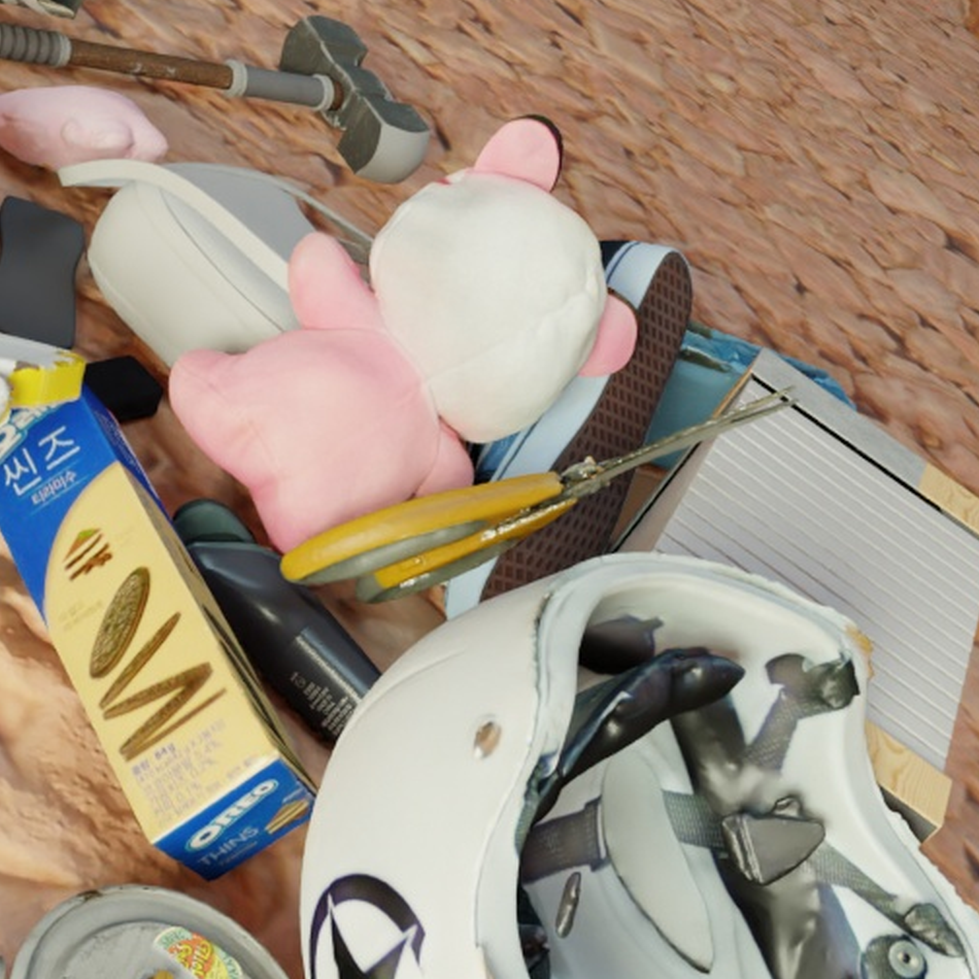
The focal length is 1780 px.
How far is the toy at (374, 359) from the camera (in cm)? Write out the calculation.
Edge pixels: (209, 457), (597, 237)
Physical size across the line of sight ~ 19.9 cm
Size in the image = sqrt((597 - 209)**2 + (457 - 237)**2) = 446 px
Distance = focal length * physical size / size in the image = 1780 * 19.9 / 446 = 79.4 cm
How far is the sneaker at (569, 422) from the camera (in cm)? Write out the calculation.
Edge pixels: (636, 240), (514, 588)
Physical size across the line of sight ~ 18.5 cm
Size in the image = sqrt((636 - 514)**2 + (588 - 240)**2) = 369 px
Distance = focal length * physical size / size in the image = 1780 * 18.5 / 369 = 89.2 cm
